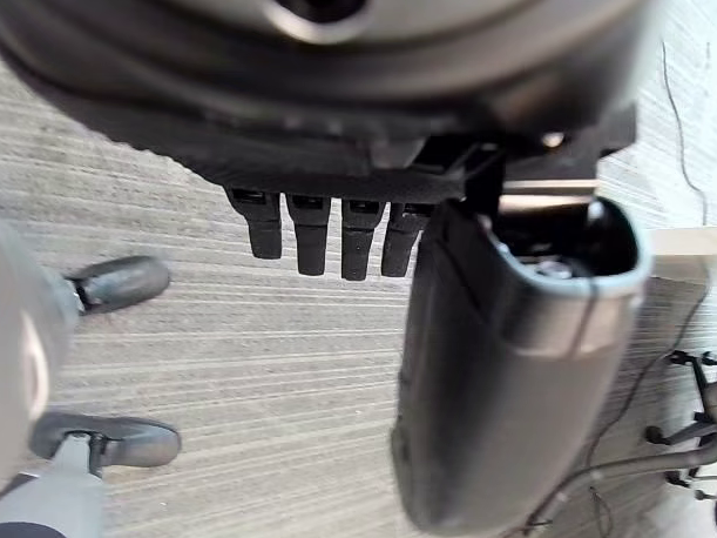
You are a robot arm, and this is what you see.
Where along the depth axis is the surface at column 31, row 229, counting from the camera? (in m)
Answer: About 0.510 m from the camera.
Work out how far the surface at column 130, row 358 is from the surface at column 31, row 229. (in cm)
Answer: Close to 22.3 cm.
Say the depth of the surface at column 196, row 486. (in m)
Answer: Maybe 0.619 m.
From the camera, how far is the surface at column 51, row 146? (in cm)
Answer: Maybe 51.6 cm.
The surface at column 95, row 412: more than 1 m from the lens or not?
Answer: no
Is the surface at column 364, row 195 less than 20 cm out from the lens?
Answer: yes
